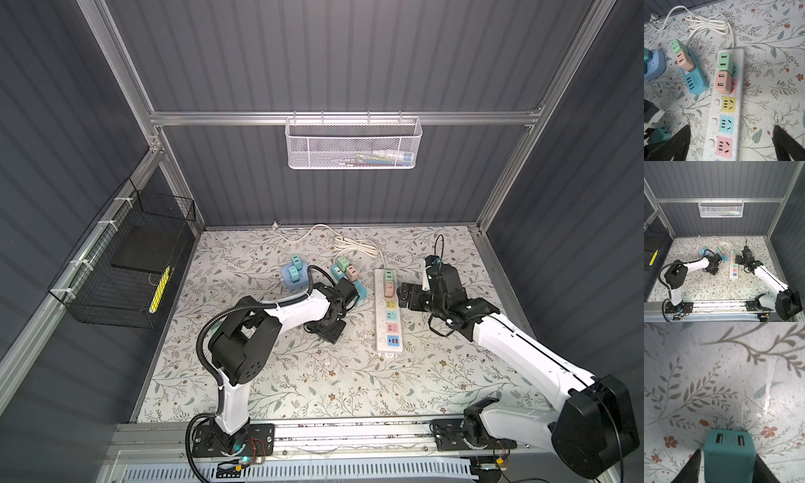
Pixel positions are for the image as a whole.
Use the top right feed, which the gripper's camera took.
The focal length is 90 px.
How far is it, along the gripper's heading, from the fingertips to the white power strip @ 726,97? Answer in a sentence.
The along-axis distance from the fingertips to the white power strip @ 726,97 works out to 11.9 centimetres.

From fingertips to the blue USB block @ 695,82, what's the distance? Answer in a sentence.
The blue USB block @ 695,82 sits 19.7 centimetres from the gripper's fingertips.

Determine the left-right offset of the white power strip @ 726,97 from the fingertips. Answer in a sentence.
With respect to the gripper tips, the lateral displacement of the white power strip @ 726,97 is 1.2 centimetres left.

